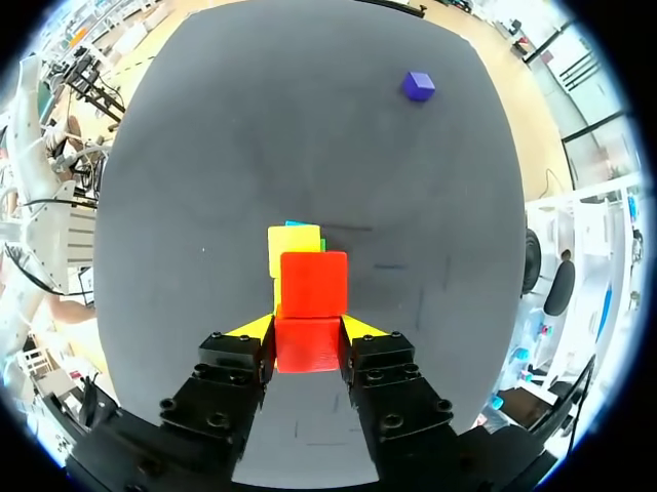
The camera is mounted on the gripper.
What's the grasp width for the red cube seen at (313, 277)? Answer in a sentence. From the image, the width of the red cube seen at (313, 277) is estimated at 29 millimeters.
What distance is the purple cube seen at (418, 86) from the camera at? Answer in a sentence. The picture puts the purple cube seen at (418, 86) at a depth of 198 millimeters.
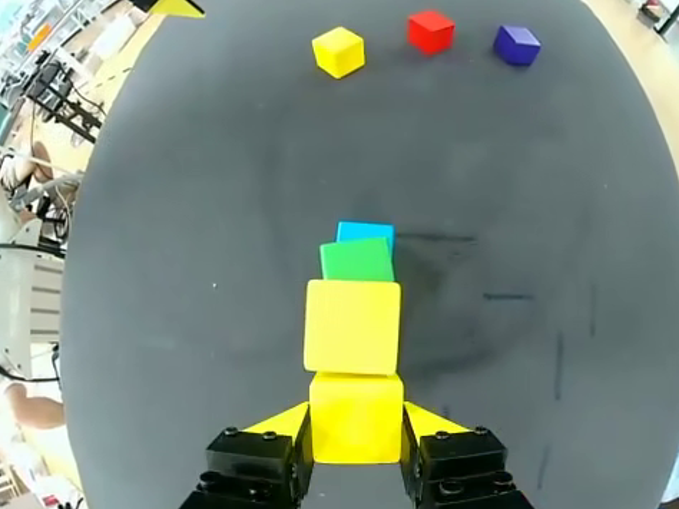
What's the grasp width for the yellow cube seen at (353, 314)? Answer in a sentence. From the image, the width of the yellow cube seen at (353, 314) is estimated at 30 millimeters.
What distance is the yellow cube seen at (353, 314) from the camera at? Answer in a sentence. The picture puts the yellow cube seen at (353, 314) at a depth of 96 millimeters.
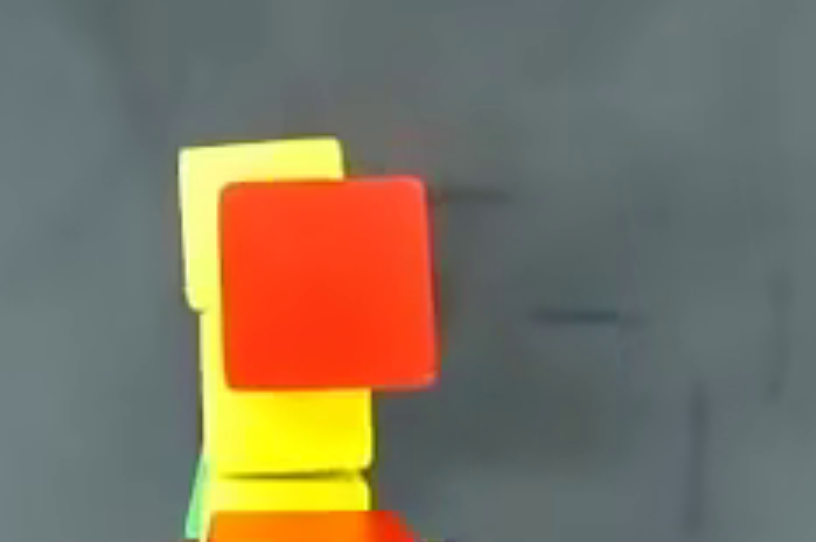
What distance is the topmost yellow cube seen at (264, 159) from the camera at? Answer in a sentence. The picture puts the topmost yellow cube seen at (264, 159) at a depth of 136 millimeters.
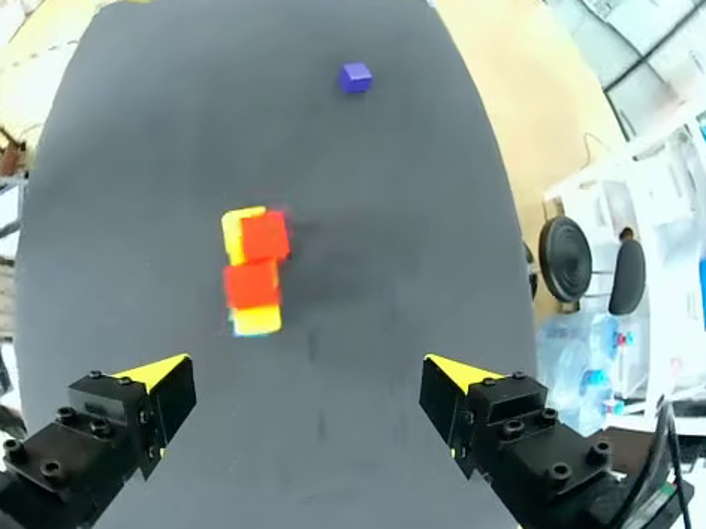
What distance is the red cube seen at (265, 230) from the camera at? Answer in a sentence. The picture puts the red cube seen at (265, 230) at a depth of 205 millimeters.
